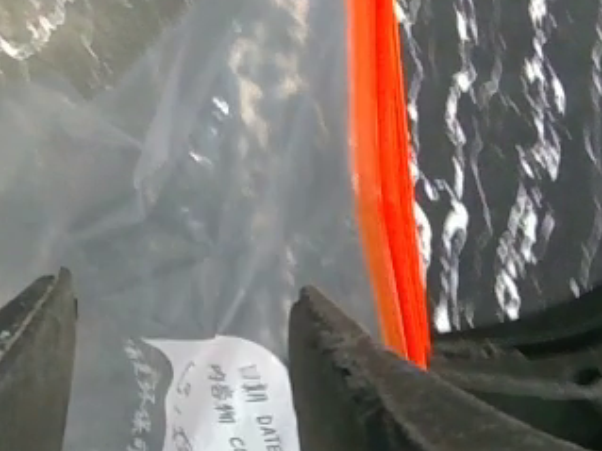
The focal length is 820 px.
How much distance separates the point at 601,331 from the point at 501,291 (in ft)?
1.376

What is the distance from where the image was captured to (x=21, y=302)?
4.80 inches

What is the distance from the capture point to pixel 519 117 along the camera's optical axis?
25.68 inches

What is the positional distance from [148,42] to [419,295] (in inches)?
10.22

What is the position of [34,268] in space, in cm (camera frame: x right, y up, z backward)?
(-13.7, -2.3, -40.8)

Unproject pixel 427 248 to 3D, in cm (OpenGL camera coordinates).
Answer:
(8.7, -1.5, -59.8)

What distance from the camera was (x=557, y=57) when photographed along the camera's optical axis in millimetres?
676

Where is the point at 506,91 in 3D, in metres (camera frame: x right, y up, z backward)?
(0.153, 0.102, -0.640)

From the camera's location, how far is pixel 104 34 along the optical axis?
420 mm

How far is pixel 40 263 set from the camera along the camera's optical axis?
410mm

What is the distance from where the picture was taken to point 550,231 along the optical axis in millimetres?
693

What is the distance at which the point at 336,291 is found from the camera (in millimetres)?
237

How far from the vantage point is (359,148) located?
0.729 feet

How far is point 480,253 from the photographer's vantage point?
63.9cm

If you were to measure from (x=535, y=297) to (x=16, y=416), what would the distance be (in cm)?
62.8

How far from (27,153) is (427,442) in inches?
14.16
